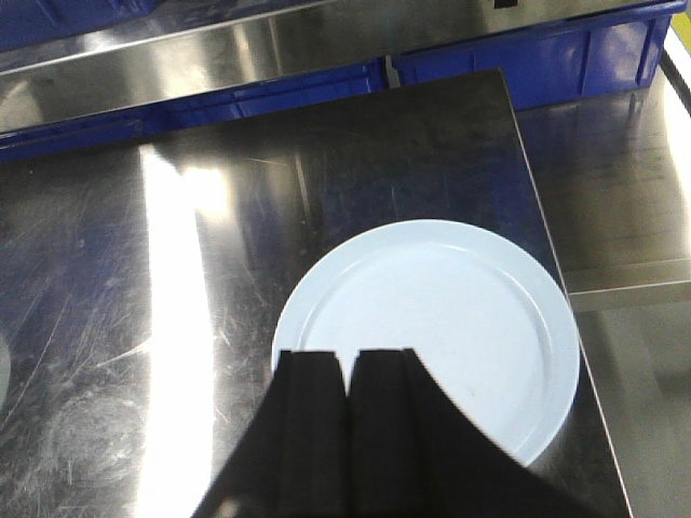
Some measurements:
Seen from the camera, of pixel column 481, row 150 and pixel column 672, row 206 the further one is pixel column 672, row 206.
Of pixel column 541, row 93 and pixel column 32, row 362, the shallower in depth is pixel column 32, row 362.
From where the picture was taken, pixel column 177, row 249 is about 45.2 centimetres away.
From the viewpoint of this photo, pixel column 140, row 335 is 40.4 centimetres away.
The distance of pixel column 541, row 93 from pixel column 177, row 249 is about 83.4 centimetres.
